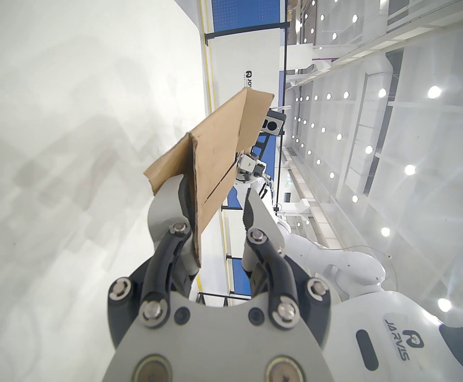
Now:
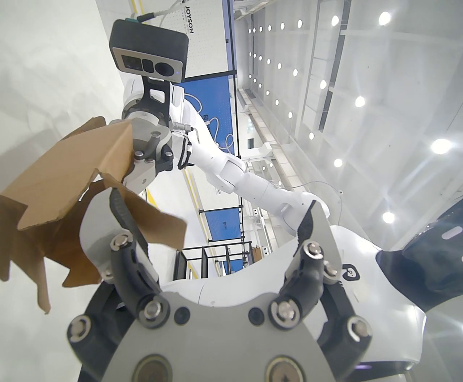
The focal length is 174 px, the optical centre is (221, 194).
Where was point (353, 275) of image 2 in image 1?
[417, 342]
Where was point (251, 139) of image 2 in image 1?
[288, 194]
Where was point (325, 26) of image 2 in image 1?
[372, 98]
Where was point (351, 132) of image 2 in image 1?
[401, 199]
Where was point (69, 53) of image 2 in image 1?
[183, 110]
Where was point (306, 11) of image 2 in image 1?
[352, 84]
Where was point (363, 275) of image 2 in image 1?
[426, 343]
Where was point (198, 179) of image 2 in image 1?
[232, 223]
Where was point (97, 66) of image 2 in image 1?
[195, 120]
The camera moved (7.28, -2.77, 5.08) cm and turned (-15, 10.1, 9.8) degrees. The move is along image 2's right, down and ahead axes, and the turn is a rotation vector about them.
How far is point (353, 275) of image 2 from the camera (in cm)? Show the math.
In image 1: (417, 342)
Lens distortion: too large to triangulate
Estimated depth ≈ 29.7 cm
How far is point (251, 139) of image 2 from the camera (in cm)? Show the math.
In image 1: (288, 194)
Lens distortion: small
With the camera's turn undone = (288, 194) rotated by (15, -10.1, -9.8) degrees = (252, 140)
Shift in x = 252 − 251 = 1 px, too small to triangulate
Estimated depth ≈ 672.9 cm
